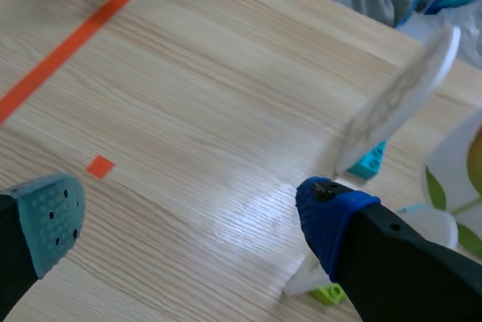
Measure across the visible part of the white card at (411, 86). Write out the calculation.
Real size ≈ 15.6 cm
Opposite edges: (335, 166), (460, 35)
Apparent size = √((460 − 335)² + (166 − 35)²) = 181 px
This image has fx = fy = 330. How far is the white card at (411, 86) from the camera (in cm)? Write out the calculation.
Distance = focal length × real size ÷ apparent size = 330 × 15.6 ÷ 181 = 28.4 cm
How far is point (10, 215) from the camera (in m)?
0.087
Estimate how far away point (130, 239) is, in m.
0.285
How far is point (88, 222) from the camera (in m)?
0.285
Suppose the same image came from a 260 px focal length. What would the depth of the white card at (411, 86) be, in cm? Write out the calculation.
Distance = focal length × real size ÷ apparent size = 260 × 15.6 ÷ 181 = 22.4 cm
